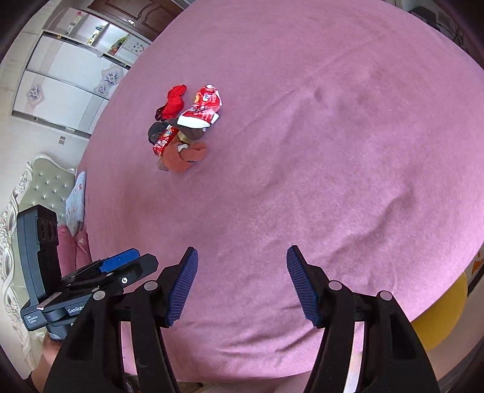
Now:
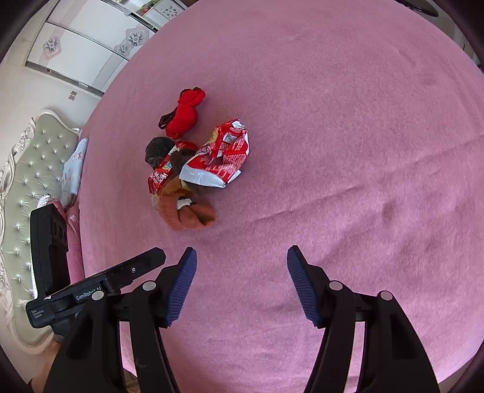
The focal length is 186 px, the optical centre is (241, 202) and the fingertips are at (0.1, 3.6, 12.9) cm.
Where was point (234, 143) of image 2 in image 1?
[210, 97]
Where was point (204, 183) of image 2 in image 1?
[195, 126]
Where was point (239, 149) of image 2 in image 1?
[214, 101]
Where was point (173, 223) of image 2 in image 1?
[176, 164]
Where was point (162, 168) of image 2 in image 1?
[163, 136]
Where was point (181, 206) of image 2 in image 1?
[180, 149]
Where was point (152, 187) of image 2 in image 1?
[157, 152]
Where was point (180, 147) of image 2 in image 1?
[175, 119]
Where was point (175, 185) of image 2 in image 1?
[174, 142]
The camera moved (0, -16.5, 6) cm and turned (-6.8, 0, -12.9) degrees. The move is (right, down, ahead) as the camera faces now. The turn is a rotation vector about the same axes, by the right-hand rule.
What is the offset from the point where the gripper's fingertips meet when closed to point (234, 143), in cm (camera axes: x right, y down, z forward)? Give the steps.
Same point in image 1: (210, 97)
Lens distortion: too large to triangulate
Estimated depth ≈ 22.1 cm
Right of the camera ≈ -0.8 cm
Down from the camera ≈ -7.4 cm
From the fingertips = (right, down, depth) - fingertips = (-0.8, -7.4, 22.1) - (0.1, 3.6, 12.9) = (-0.9, -11.0, 9.2) cm
Between the fingers? no
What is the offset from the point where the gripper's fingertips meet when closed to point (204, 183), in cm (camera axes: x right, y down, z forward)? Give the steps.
Same point in image 1: (195, 126)
Lens distortion: too large to triangulate
Estimated depth ≈ 23.1 cm
Right of the camera ≈ -4.7 cm
Down from the camera ≈ -2.5 cm
From the fingertips = (right, down, depth) - fingertips = (-4.7, -2.5, 23.1) - (0.1, 3.6, 12.9) = (-4.8, -6.1, 10.2) cm
Between the fingers? no
